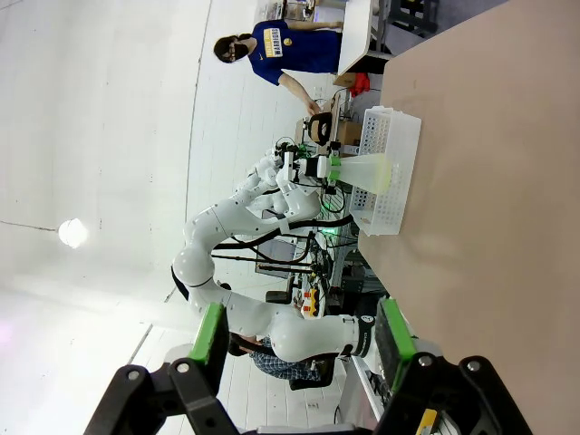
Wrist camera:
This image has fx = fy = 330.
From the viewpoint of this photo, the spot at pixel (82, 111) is 358.0 cm away.
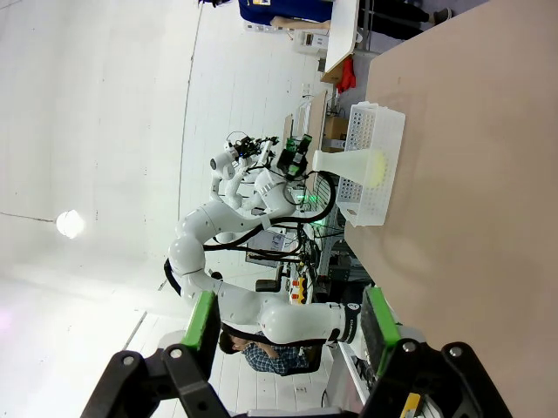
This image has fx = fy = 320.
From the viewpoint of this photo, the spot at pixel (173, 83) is 370.6 cm away.
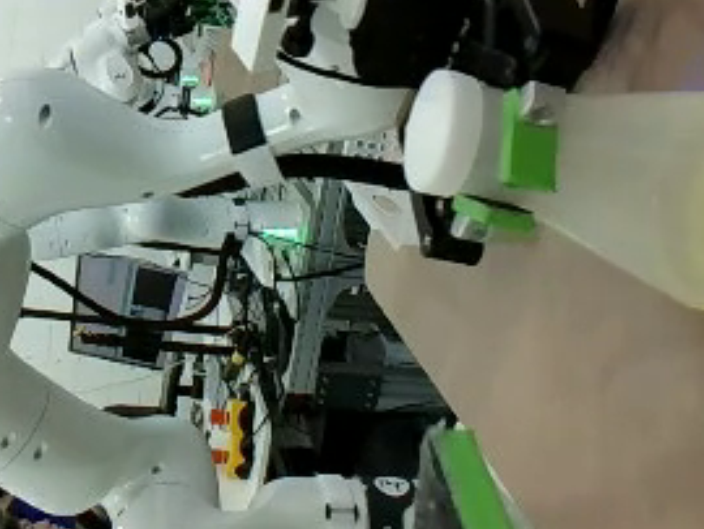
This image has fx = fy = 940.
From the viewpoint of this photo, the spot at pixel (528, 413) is 65.7 cm away.
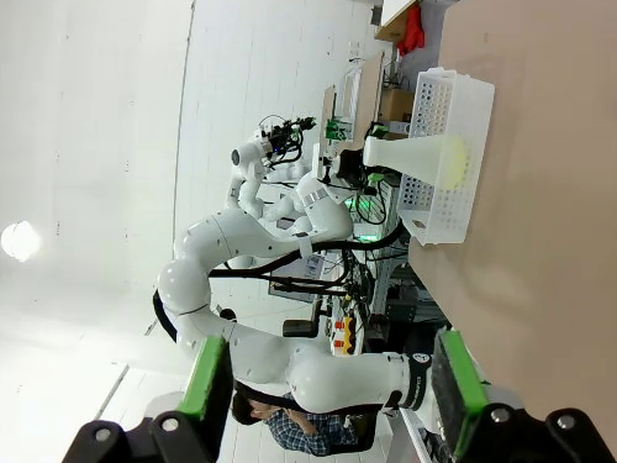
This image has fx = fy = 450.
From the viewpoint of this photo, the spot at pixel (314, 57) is 395.0 cm away.
